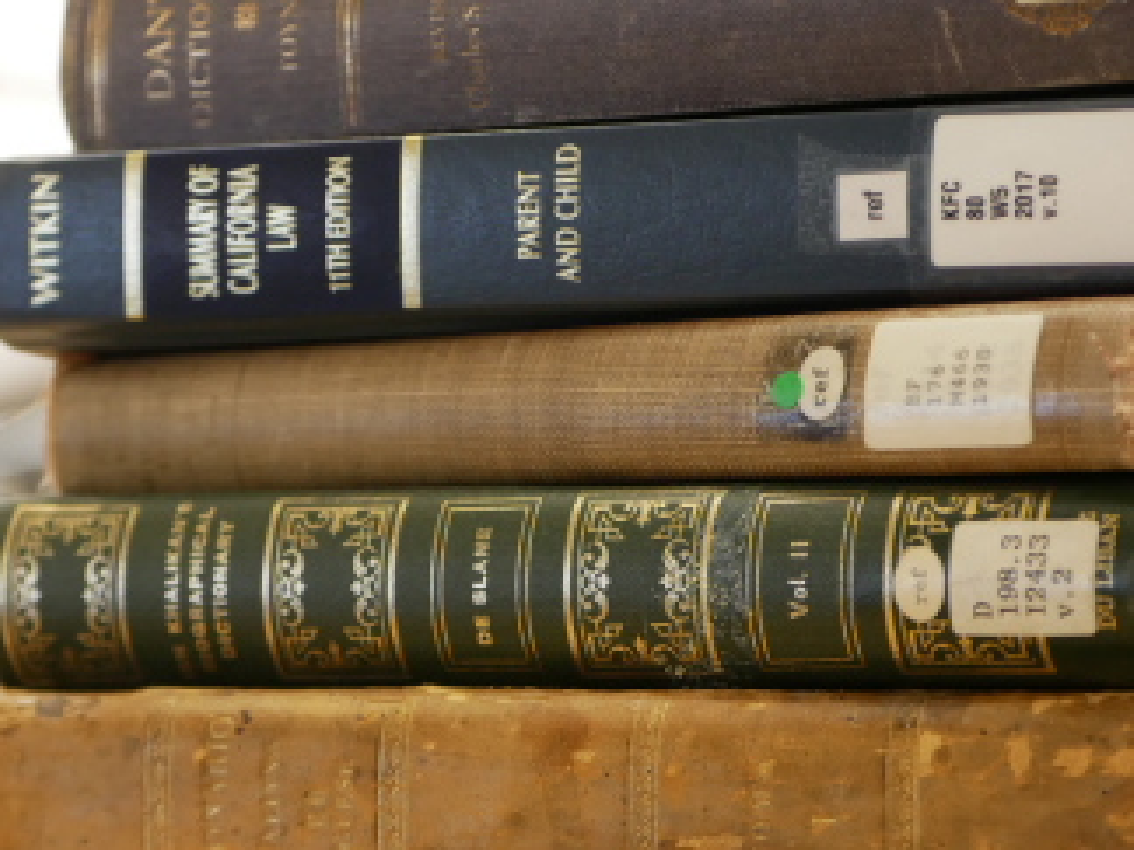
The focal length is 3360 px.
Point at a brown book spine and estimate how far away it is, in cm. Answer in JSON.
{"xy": [586, 404], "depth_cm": 68.3}
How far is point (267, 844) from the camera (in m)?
0.682
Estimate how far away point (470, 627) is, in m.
0.686
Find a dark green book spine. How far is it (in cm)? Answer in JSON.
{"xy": [614, 589], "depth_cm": 67.2}
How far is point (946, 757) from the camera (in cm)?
64.7
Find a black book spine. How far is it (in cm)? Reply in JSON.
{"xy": [621, 218], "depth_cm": 67.6}
